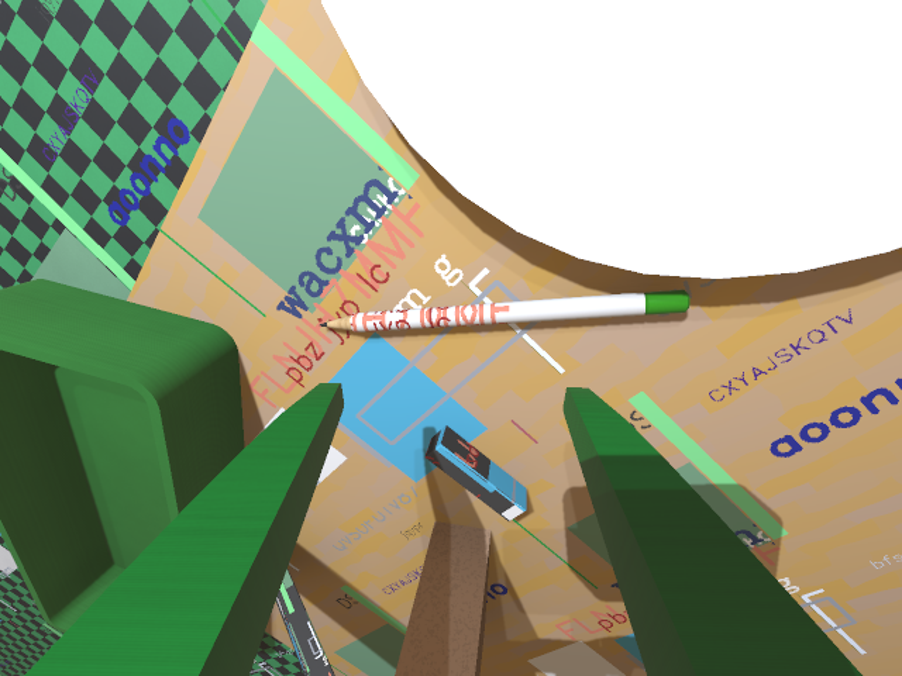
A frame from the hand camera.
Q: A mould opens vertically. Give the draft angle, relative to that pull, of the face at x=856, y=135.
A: 75 degrees
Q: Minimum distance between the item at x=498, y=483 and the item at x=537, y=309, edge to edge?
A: 5.2cm
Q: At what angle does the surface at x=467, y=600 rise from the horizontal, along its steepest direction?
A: 90 degrees
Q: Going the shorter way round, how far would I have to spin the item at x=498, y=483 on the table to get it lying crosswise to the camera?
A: 40 degrees
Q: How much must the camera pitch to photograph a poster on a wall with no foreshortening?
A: 62 degrees
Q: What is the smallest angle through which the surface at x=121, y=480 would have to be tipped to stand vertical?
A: 90 degrees
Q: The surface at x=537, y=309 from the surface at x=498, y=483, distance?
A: 8.8cm
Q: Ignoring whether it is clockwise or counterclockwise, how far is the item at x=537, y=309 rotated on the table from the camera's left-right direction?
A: 8 degrees
